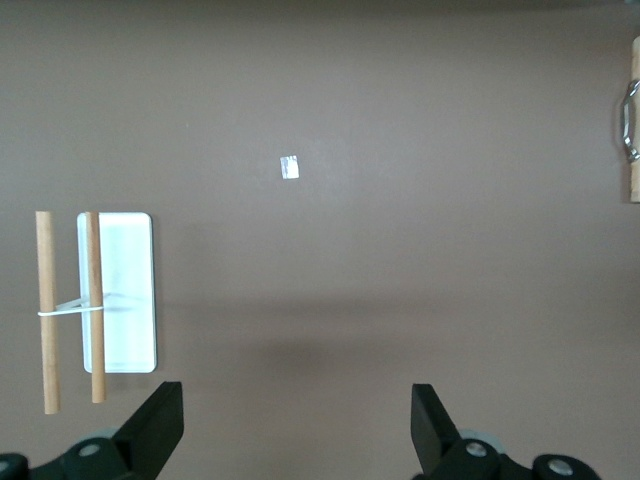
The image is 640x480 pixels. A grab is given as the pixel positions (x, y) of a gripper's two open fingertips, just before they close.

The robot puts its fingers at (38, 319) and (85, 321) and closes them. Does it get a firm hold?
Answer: Yes

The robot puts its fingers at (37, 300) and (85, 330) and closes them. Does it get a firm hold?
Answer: Yes

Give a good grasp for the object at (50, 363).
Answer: [[37, 303], [106, 296]]

